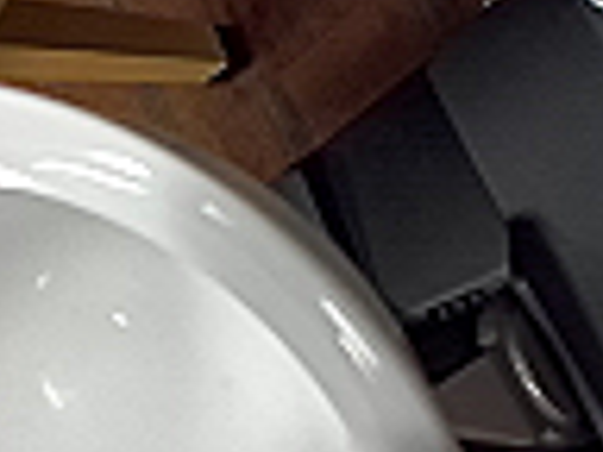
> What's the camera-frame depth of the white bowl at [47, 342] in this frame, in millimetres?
Approximately 166 millimetres.
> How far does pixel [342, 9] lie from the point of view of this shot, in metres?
Maybe 0.905 metres.
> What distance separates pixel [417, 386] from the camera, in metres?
0.104 metres, roughly.
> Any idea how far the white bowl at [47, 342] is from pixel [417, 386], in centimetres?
About 11.4 centimetres.
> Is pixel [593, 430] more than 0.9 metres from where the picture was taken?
No.
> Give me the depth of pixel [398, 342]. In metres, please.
Estimated at 0.108 metres.
